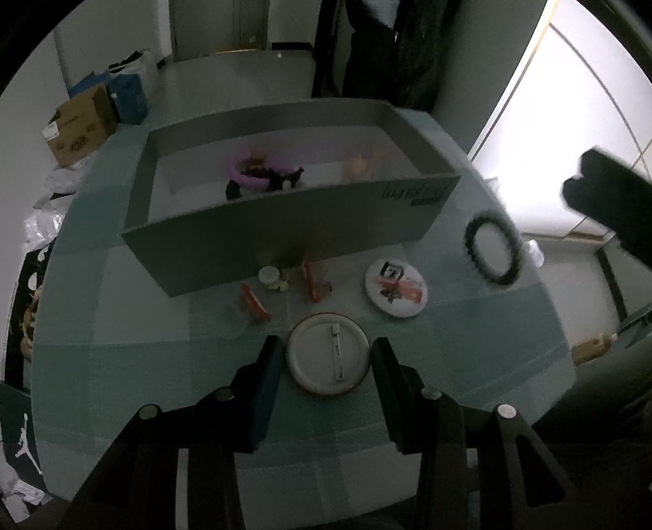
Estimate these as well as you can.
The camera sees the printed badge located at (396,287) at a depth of 0.15 meters.
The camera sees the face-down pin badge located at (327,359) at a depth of 0.11 meters.
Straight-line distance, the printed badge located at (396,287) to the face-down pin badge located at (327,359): 0.06 meters.
